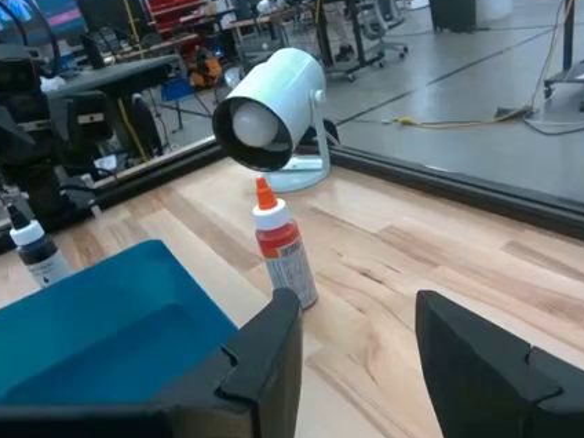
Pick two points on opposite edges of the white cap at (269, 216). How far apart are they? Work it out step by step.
Actual size: about 2.7 cm
Edges: (254, 222), (287, 210)
Size in the image = sqrt((287 - 254)^2 + (222 - 210)^2) = 35 px
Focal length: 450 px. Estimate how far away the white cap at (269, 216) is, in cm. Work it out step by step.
Distance from the camera = focal length * actual size / size in the image = 450 * 2.7 / 35 = 34.7 cm
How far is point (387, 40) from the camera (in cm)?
479.1
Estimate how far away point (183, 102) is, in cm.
438.2
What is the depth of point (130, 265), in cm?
41.5
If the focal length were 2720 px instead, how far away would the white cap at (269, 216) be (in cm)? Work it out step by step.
Distance from the camera = focal length * actual size / size in the image = 2720 * 2.7 / 35 = 209.8 cm
